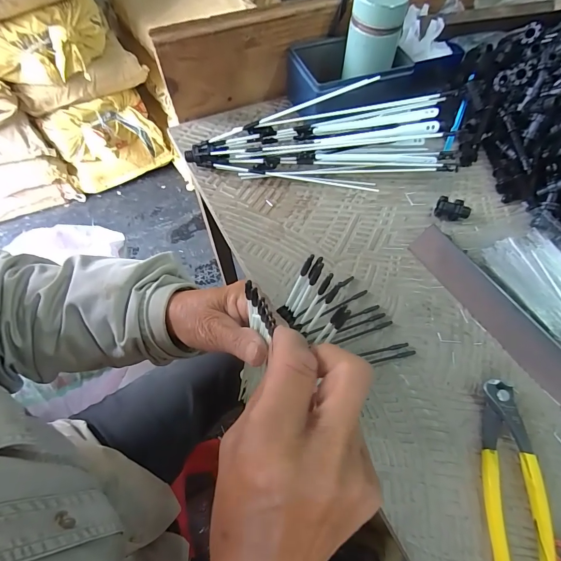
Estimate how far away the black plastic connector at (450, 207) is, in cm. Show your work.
Endpoints: (433, 209), (471, 209)
Physical size ≈ 4.4 cm
Size in the image = 471 − 433 = 38 px
Focal length ≈ 340 px
Depth = focal length × physical size / size in the image = 340 × 4.4 / 38 = 39.4 cm
